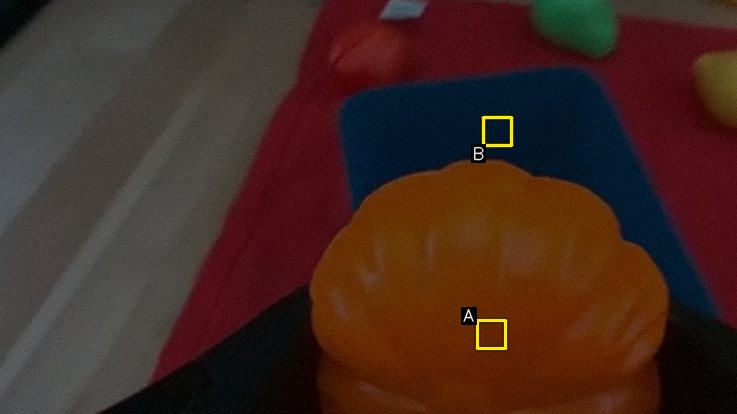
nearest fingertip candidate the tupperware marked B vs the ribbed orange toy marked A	the ribbed orange toy
